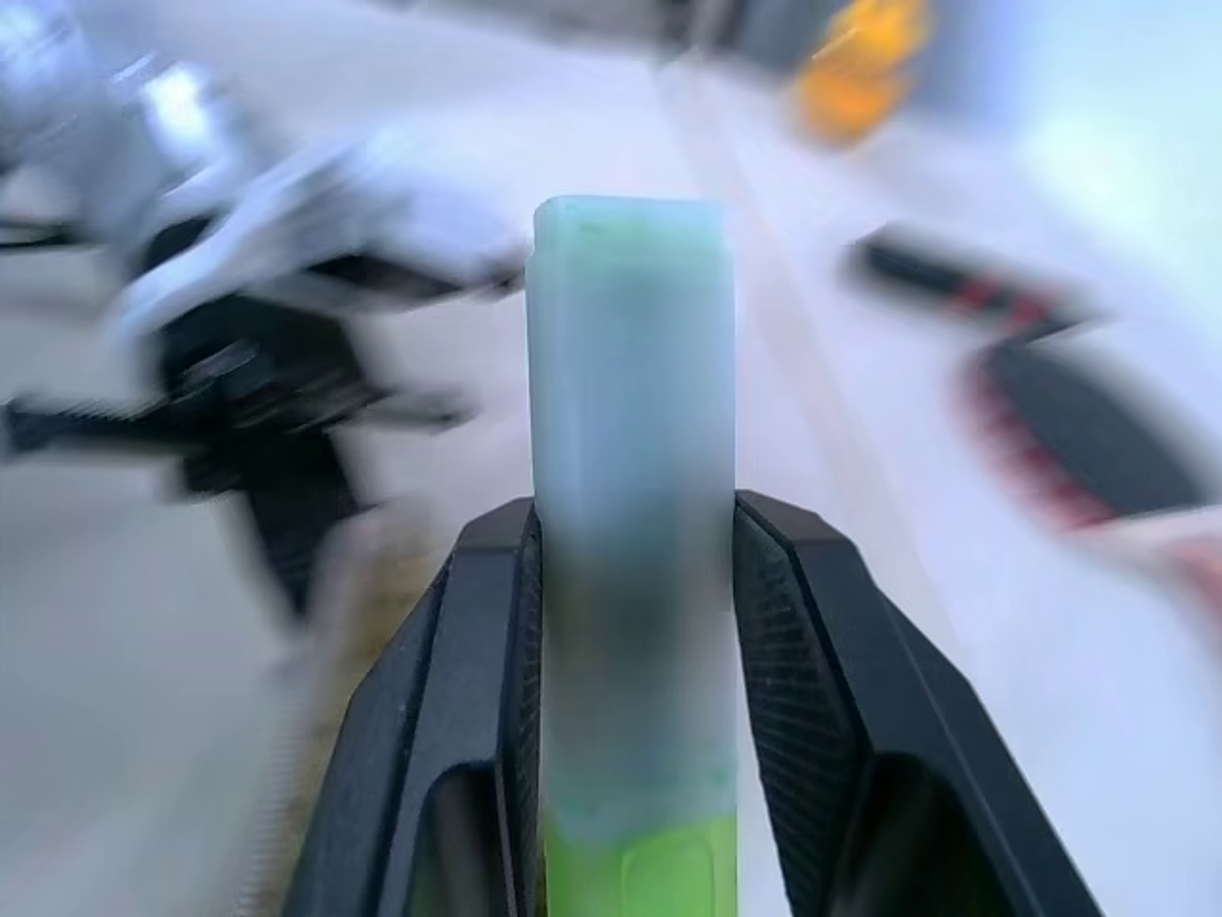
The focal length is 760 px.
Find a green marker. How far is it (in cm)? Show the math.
Location: (631, 285)
Endpoints: (546, 557), (729, 556)
Apparent size = √((729 − 546)² + (557 − 556)²) = 183 px
True size ≈ 2.3 cm
Distance = focal length × true size ÷ apparent size = 760 × 2.3 ÷ 183 = 9.6 cm
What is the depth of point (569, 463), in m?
0.091
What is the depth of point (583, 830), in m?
0.096
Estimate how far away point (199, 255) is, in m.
0.166
